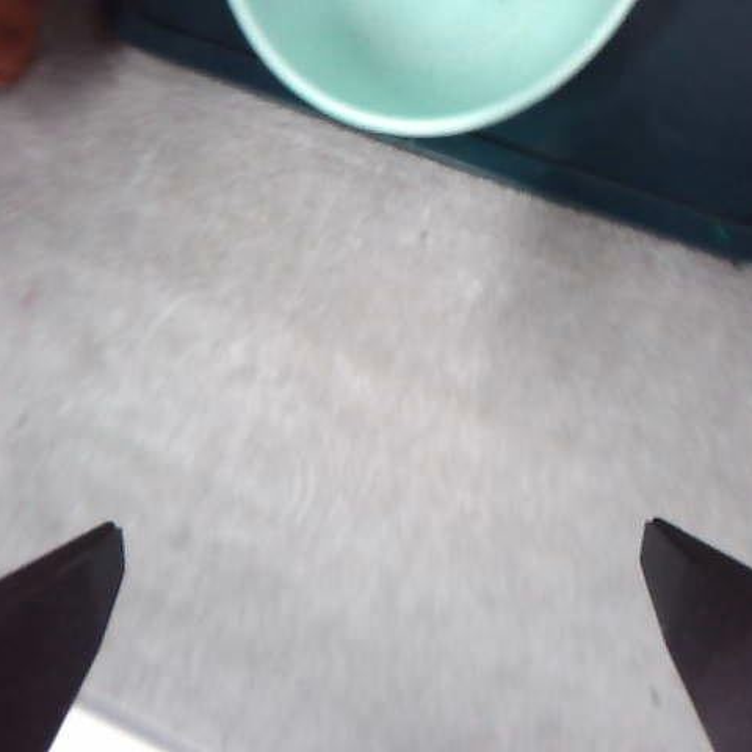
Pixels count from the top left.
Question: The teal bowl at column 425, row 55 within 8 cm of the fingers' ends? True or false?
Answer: false

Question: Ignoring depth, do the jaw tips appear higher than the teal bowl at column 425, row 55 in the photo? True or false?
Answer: False.

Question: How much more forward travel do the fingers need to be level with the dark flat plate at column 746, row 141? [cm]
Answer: Approx. 12.9 cm.

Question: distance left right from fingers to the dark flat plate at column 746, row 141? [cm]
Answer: My estimate is 11.3 cm to the right.

